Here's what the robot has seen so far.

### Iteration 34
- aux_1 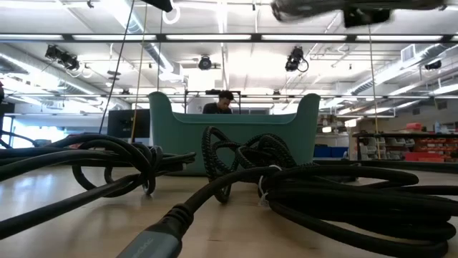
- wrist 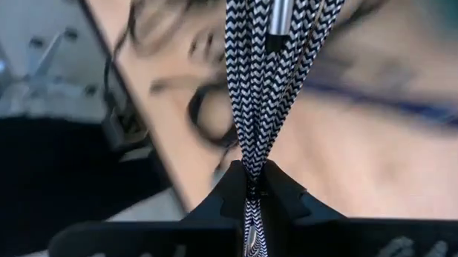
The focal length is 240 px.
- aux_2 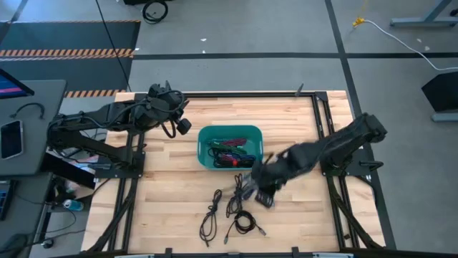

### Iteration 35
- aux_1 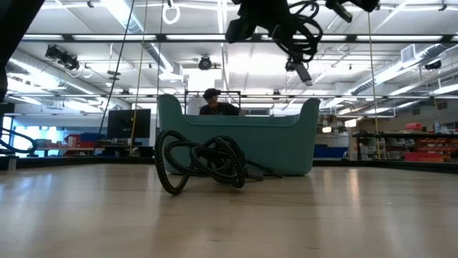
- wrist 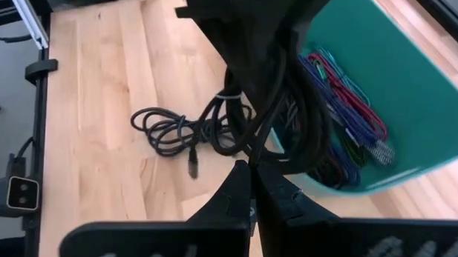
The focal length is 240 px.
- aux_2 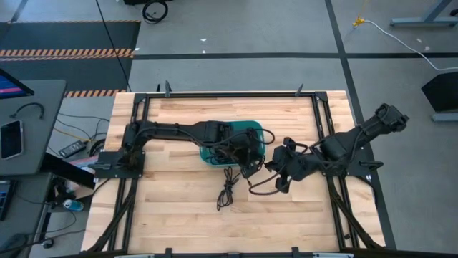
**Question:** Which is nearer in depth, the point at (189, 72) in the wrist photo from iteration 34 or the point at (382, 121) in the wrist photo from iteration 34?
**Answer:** the point at (382, 121) in the wrist photo from iteration 34

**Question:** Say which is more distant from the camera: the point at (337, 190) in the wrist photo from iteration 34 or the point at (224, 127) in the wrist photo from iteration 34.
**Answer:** the point at (224, 127) in the wrist photo from iteration 34

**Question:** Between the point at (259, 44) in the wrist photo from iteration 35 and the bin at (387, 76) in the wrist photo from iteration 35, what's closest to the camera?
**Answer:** the point at (259, 44) in the wrist photo from iteration 35

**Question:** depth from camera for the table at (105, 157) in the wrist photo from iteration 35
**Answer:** 375 mm

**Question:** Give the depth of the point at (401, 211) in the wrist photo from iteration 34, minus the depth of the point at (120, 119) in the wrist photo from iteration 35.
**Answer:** -172 mm

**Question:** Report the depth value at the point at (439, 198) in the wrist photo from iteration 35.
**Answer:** 313 mm

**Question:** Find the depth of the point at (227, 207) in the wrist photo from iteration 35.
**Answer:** 64 mm

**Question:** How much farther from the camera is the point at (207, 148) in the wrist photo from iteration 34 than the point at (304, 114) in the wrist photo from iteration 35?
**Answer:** 191 mm

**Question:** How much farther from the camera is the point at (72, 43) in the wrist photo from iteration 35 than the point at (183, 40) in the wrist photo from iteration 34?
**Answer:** 189 mm

